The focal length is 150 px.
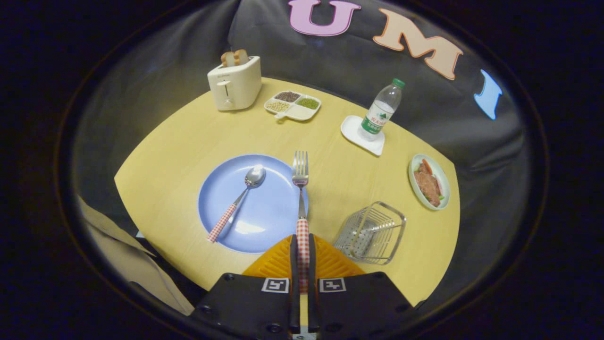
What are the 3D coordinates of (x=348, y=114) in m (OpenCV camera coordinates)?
(0.147, -0.241, 0.469)

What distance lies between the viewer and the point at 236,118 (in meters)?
0.394

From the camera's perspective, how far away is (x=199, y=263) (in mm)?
200

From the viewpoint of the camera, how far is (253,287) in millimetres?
56

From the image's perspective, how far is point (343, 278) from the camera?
0.213ft

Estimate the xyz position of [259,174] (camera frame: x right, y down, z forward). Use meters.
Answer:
(-0.093, -0.004, 0.304)

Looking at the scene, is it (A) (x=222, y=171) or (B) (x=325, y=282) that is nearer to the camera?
(B) (x=325, y=282)

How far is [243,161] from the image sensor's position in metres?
0.304

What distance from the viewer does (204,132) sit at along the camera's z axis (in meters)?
0.357

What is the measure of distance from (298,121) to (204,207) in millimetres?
346

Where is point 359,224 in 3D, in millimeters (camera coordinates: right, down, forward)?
(93, 94, 243)

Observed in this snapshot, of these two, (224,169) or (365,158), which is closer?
(224,169)

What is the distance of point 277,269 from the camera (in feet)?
0.272

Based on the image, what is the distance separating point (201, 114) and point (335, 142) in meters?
0.444

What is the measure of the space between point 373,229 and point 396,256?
0.108 metres

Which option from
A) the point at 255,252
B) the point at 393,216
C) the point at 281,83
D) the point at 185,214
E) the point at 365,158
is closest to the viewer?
the point at 255,252

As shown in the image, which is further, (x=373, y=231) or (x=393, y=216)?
(x=393, y=216)

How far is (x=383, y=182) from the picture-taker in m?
0.355

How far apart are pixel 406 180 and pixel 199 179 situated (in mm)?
529

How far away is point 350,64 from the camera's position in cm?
41.0

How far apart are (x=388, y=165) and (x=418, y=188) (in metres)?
0.111

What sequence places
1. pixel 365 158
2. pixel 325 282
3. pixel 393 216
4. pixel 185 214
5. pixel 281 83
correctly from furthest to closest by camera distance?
pixel 281 83
pixel 365 158
pixel 393 216
pixel 185 214
pixel 325 282

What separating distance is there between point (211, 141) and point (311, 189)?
0.968 feet
